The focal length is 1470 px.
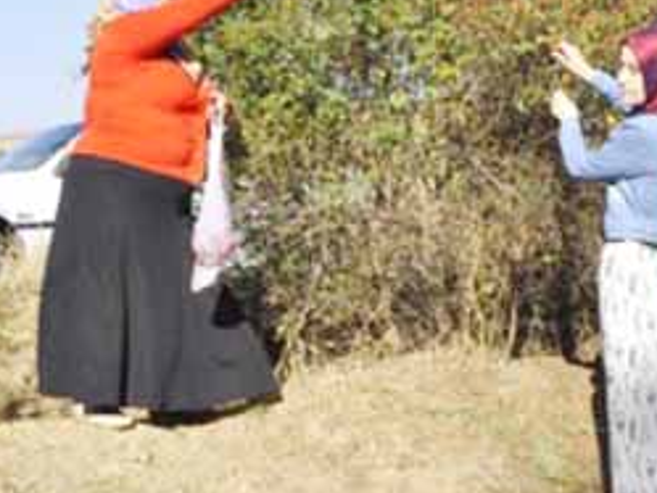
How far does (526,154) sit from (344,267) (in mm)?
943

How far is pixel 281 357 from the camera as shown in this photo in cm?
701

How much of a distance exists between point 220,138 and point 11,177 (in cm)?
633

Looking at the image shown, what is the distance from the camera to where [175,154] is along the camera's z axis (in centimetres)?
588

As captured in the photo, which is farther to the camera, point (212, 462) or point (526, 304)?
point (526, 304)

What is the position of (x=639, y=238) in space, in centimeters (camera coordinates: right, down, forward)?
(103, -3, 482)

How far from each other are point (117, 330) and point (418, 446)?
1.27 meters

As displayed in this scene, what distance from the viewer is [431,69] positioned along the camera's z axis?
6.11m

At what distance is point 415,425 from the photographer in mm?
6047

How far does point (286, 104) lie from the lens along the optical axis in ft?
20.3

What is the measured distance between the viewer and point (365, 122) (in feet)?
20.3

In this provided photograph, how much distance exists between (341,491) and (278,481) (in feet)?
0.83

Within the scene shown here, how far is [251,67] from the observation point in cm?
620

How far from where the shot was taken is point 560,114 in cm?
471

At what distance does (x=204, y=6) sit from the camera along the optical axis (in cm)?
542

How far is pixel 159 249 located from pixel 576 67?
195 cm

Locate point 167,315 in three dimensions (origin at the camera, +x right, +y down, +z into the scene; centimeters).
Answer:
(-64, 27, 596)

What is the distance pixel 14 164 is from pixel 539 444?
735 centimetres

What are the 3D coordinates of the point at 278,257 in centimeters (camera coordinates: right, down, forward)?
(-22, 5, 659)
